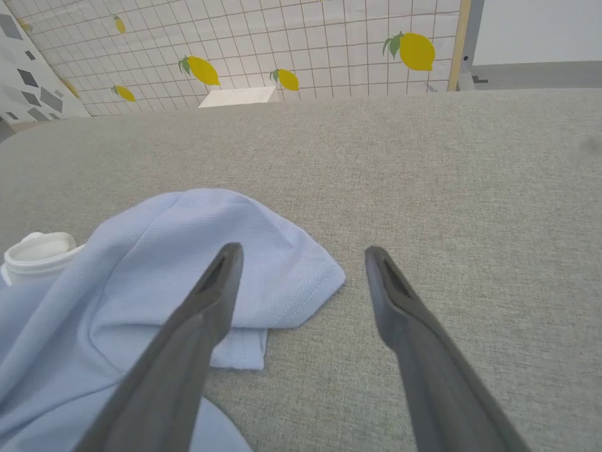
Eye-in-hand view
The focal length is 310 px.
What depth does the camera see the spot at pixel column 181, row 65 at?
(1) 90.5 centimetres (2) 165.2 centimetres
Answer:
1
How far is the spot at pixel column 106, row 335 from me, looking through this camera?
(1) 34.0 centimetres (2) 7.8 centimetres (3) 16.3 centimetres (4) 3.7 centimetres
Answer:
3
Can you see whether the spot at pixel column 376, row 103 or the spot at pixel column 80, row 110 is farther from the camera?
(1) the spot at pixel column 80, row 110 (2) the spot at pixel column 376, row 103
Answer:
1
